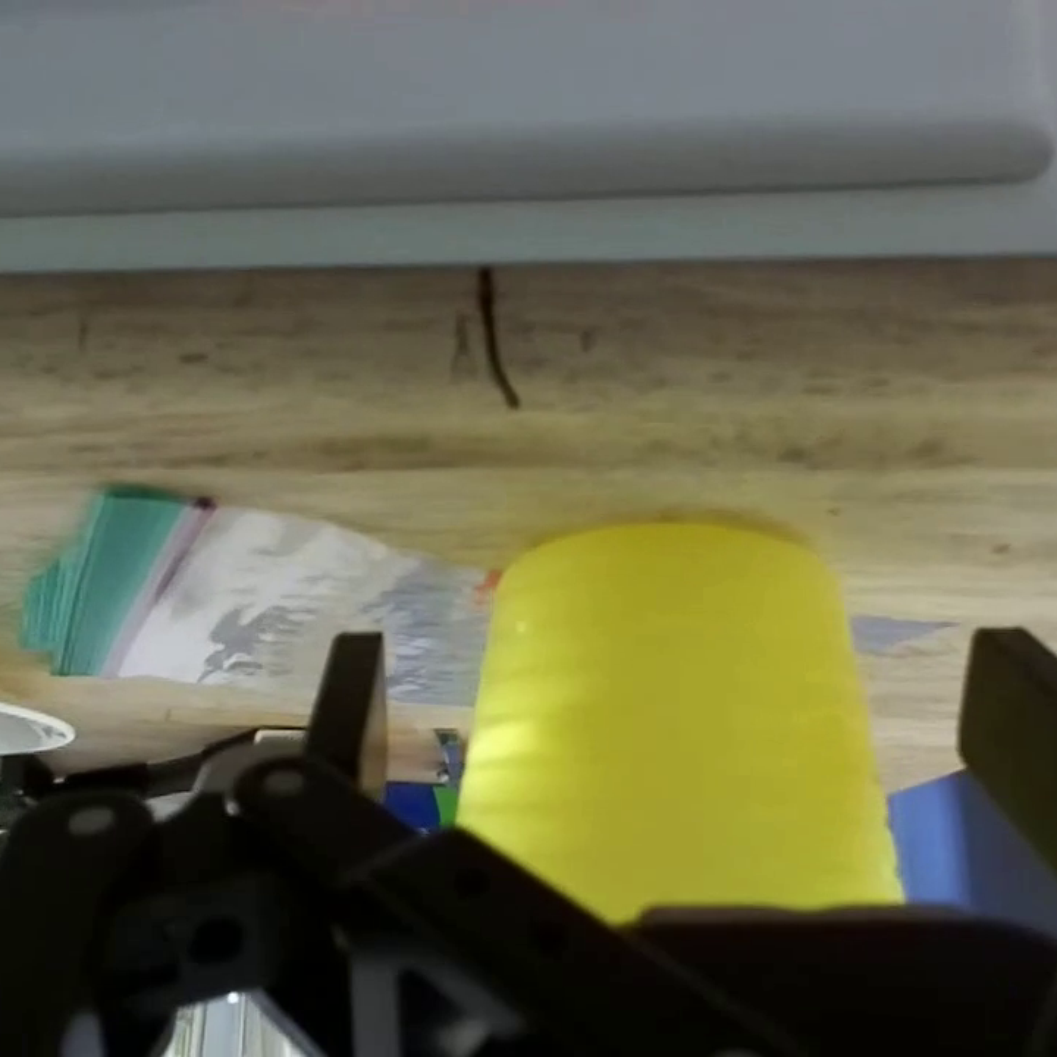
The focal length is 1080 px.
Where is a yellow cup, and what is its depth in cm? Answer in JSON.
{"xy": [674, 775], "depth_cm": 14.8}
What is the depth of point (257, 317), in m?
0.13
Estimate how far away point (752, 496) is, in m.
0.16
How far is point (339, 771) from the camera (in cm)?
12.2
